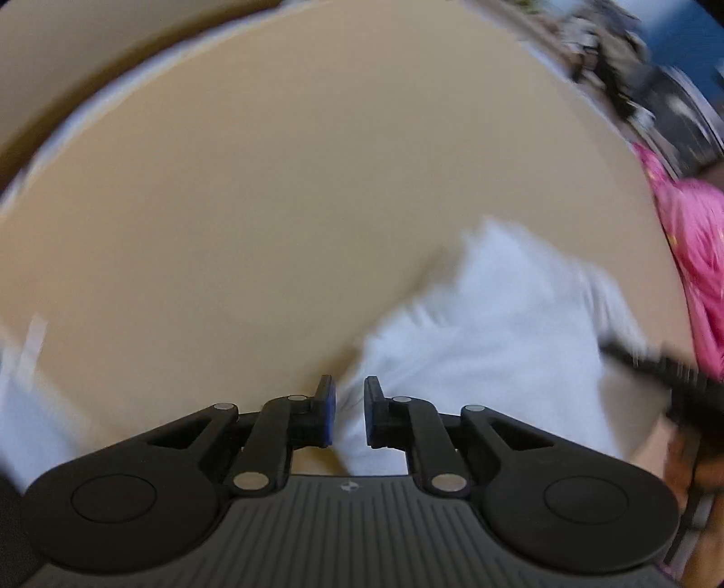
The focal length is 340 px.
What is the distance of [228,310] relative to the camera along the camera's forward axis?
0.25m

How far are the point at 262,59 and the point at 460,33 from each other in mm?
643

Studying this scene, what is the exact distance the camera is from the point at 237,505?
0.171ft

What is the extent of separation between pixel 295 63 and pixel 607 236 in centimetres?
63.0

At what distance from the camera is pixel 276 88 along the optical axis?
349 mm

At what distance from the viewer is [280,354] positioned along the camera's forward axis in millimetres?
252

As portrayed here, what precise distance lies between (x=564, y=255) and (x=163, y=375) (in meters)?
0.51

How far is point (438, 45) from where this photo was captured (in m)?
0.56

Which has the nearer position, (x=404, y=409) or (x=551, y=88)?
(x=404, y=409)

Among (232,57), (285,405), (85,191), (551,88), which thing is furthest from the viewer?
(551,88)

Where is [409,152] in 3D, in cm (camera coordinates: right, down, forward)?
(7.0, -18.4, 37.7)

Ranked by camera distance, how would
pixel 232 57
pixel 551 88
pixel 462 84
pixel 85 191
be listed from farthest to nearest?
pixel 551 88 > pixel 462 84 > pixel 232 57 > pixel 85 191

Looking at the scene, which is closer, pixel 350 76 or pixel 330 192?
pixel 330 192

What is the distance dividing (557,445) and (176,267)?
270mm

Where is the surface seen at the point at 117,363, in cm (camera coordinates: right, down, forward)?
(-17.5, 4.5, 20.6)

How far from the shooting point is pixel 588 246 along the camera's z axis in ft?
1.53

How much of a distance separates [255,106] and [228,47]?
16.2 cm

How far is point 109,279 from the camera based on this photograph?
22.2 cm

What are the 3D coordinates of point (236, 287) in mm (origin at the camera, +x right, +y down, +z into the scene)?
(-91, -12, 257)

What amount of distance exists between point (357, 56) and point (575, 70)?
1.65 metres

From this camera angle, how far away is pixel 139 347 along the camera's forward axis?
0.709ft

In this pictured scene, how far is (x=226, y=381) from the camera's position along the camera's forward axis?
0.762 feet

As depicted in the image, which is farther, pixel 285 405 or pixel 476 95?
pixel 476 95
